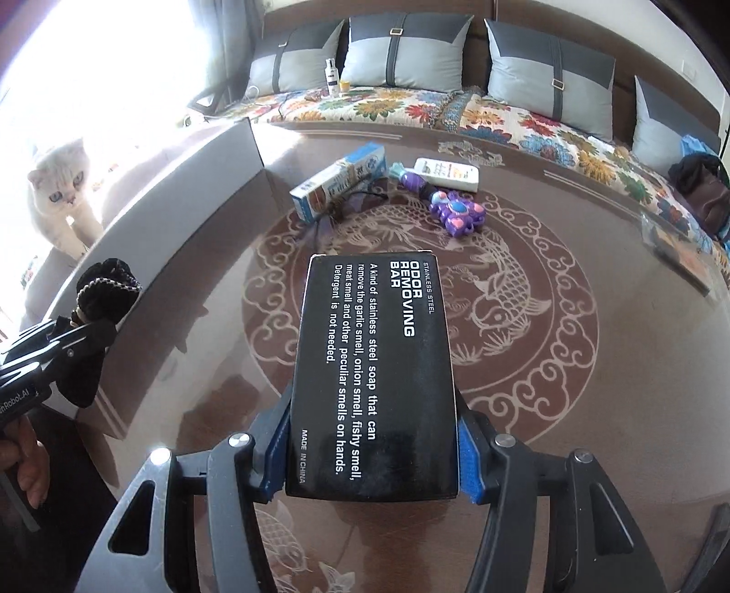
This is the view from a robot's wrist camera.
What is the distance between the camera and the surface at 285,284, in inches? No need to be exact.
10 inches
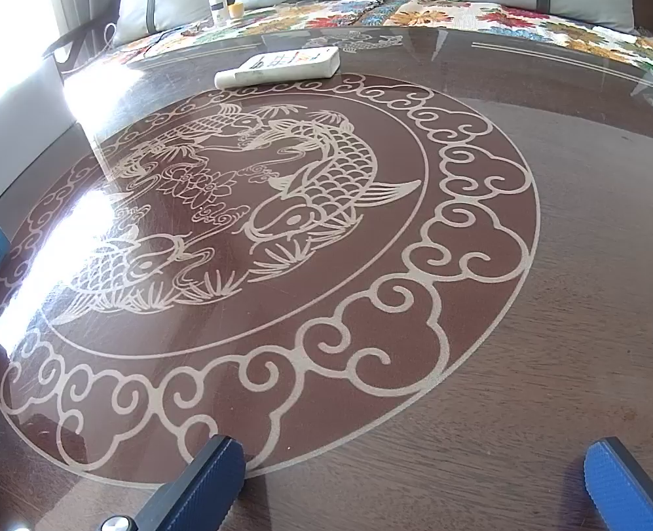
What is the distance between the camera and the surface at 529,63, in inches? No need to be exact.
13 inches
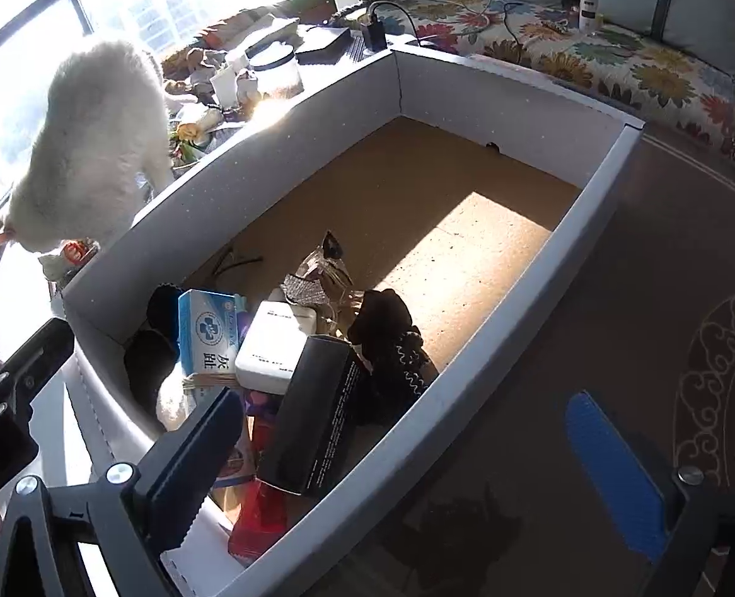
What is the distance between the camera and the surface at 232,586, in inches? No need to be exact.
5 inches
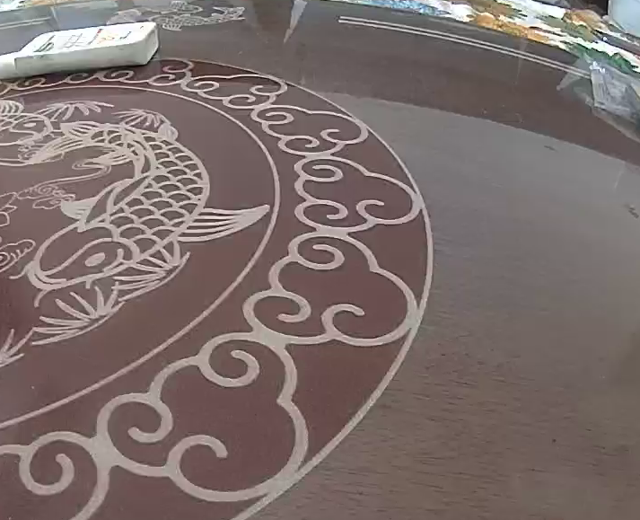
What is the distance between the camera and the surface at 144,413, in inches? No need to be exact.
5 inches
